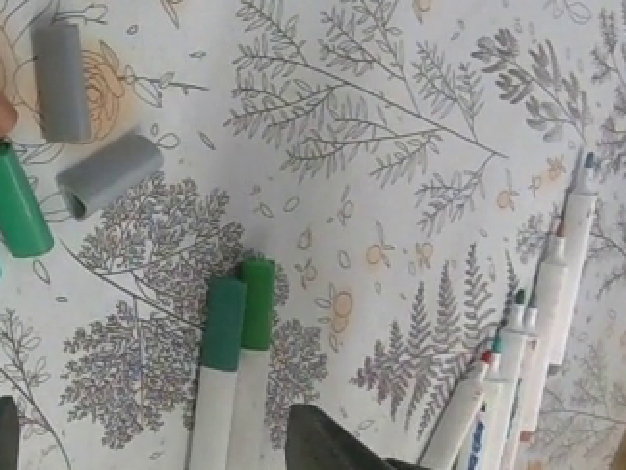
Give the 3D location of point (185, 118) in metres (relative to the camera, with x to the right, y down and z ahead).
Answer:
(-0.040, -0.036, 0.258)

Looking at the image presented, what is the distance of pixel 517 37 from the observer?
379mm

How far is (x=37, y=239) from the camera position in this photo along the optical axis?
215 millimetres

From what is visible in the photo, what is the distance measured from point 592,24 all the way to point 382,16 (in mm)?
150

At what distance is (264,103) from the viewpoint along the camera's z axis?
28.1 centimetres

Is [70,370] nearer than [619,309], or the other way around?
[70,370]

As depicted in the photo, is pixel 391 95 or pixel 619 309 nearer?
pixel 391 95

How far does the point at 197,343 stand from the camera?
27.8cm

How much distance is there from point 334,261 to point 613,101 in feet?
0.672

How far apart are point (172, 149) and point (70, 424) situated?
0.299 ft

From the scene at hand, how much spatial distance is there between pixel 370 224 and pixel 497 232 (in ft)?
0.296

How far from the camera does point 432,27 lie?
1.103ft

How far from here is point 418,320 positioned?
14.53 inches

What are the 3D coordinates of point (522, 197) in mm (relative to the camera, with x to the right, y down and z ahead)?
(94, -16, 408)

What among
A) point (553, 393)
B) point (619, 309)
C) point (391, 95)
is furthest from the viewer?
point (619, 309)

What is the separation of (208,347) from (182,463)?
0.044 m

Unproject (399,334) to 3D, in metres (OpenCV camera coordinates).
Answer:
(0.035, 0.043, 0.360)

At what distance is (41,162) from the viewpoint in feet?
0.735

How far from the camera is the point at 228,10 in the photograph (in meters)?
0.263

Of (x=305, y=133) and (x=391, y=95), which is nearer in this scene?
(x=305, y=133)

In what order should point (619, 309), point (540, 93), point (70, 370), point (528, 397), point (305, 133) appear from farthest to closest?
point (619, 309) → point (528, 397) → point (540, 93) → point (305, 133) → point (70, 370)

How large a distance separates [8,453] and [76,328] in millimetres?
114

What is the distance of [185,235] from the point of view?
266 mm
